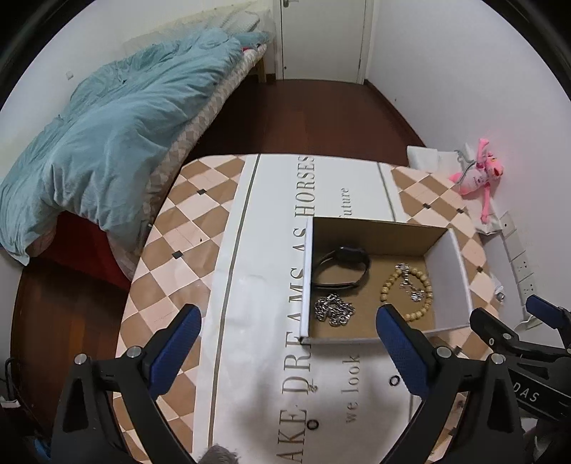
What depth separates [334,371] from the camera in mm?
201

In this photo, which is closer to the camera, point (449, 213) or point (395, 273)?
point (395, 273)

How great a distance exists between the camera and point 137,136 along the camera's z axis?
0.291 metres

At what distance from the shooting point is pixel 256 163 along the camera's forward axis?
370 mm

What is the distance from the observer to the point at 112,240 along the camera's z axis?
315mm

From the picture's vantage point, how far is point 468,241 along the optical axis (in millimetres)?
280

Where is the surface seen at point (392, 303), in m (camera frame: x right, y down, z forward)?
(0.128, 0.074, 0.236)

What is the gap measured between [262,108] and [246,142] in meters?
0.503

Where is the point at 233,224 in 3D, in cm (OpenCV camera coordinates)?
(-7.6, -2.5, 30.0)

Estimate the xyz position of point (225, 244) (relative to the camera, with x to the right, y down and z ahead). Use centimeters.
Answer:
(-8.2, 0.3, 28.3)

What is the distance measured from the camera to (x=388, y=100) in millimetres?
1402

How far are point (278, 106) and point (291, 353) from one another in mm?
1646

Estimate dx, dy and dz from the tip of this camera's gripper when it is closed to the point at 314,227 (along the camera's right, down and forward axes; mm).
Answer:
(30, -50, 102)

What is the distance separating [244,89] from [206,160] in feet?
5.993

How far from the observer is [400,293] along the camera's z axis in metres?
0.242

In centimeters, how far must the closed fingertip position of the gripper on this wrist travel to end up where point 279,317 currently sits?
11.5

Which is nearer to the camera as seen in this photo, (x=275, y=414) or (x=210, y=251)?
(x=275, y=414)

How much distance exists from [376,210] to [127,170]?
40.4 cm

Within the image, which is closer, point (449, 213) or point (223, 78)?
point (449, 213)

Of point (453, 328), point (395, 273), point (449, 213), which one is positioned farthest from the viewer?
point (449, 213)

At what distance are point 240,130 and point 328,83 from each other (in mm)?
1265

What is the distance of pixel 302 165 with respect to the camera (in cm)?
36.5

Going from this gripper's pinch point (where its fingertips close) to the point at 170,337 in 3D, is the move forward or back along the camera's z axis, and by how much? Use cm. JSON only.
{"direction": "back", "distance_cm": 5.5}

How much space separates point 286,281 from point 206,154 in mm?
1102

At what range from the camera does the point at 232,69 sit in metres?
0.762

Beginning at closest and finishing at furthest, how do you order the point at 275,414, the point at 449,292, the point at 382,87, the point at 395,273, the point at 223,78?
the point at 275,414, the point at 449,292, the point at 395,273, the point at 223,78, the point at 382,87

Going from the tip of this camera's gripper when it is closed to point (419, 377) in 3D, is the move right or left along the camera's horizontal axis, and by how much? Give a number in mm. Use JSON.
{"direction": "right", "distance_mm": 50}
